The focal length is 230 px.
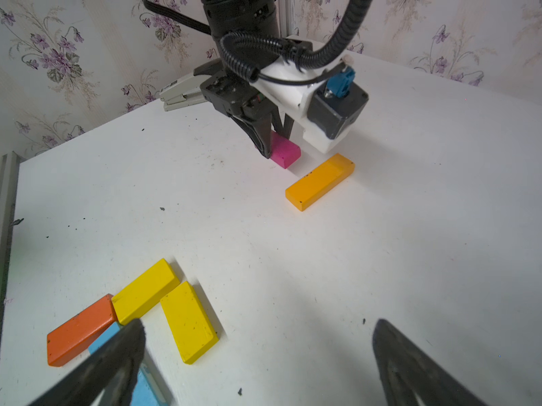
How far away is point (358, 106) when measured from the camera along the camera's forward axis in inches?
7.51

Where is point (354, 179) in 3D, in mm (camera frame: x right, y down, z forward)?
(105, -28, 299)

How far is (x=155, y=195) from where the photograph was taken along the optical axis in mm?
316

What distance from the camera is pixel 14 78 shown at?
0.386 meters

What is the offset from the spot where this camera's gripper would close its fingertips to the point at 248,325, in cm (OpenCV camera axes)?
(-1.4, 5.4, 11.1)

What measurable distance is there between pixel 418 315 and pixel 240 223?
0.187 meters

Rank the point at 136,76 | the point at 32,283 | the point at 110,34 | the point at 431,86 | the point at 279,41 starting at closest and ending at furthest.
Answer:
the point at 279,41 → the point at 32,283 → the point at 431,86 → the point at 110,34 → the point at 136,76

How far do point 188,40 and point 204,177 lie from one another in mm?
416

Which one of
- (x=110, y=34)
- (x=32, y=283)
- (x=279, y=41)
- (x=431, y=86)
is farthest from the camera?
(x=110, y=34)

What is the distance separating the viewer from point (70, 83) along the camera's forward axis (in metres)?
0.439

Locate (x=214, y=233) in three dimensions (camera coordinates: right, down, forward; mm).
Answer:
(-68, 35, 268)

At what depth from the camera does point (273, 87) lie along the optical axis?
0.200 metres

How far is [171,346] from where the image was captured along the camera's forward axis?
0.200m

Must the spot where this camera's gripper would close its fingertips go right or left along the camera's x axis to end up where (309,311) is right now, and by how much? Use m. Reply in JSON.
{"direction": "right", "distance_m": 0.041}

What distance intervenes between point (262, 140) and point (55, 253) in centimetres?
29.8

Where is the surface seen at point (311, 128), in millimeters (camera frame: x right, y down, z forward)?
(36, -63, 209)

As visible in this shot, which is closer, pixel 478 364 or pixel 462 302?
pixel 478 364

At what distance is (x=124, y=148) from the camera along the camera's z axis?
39.5cm

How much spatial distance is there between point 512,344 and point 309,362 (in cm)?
15.0

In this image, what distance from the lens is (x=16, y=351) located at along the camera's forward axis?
20.7 cm

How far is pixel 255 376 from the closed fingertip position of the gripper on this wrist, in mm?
119

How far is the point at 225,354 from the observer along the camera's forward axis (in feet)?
0.637

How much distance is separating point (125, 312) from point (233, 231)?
0.130 metres

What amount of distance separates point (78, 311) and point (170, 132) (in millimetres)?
295

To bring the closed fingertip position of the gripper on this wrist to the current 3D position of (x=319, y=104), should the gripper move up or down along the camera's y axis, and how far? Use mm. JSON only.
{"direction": "up", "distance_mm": 126}

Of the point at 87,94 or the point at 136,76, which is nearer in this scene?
the point at 87,94

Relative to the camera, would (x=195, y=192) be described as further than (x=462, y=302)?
Yes
